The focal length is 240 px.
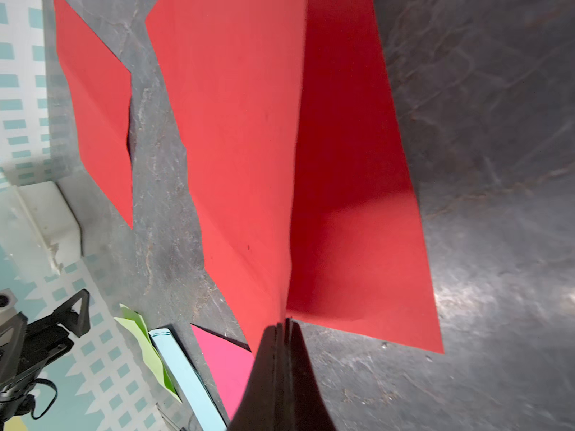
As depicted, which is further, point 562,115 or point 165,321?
point 165,321

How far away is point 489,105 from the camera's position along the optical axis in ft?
0.255

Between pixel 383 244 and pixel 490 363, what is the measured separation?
62 millimetres

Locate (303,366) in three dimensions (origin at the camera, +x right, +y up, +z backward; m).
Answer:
(0.005, -0.043, -0.075)

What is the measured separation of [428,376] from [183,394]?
0.525 metres

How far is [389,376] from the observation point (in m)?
0.143

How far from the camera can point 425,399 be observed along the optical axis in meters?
0.133

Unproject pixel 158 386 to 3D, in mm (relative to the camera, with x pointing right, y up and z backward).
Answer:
(-353, -436, -658)

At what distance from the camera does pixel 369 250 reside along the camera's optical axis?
11.8cm

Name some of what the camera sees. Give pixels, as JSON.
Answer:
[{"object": "red paper", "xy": [237, 149]}]

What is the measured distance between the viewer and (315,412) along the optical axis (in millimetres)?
62

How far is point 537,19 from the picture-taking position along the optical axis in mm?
66

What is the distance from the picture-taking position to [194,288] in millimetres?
270

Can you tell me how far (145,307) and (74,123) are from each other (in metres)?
0.306

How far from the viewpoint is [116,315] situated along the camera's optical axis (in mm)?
706

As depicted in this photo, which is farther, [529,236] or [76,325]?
[76,325]

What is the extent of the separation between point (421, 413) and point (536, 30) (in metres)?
0.164

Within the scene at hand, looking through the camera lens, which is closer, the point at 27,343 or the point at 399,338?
the point at 399,338
